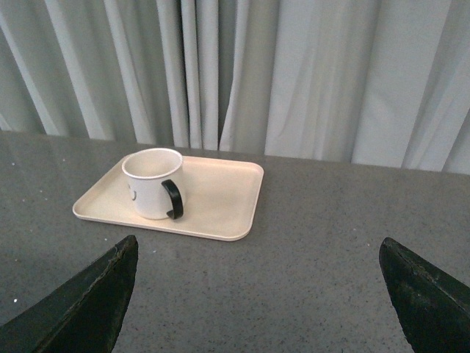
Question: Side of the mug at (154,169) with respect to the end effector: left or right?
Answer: Left.

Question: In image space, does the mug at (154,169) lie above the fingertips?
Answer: Yes.

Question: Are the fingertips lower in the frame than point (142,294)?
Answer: No.

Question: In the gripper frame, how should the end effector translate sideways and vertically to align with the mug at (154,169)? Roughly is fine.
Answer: Left: 15 centimetres, then down: 17 centimetres.

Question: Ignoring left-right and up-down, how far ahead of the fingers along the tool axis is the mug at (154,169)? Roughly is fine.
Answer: 37 centimetres.

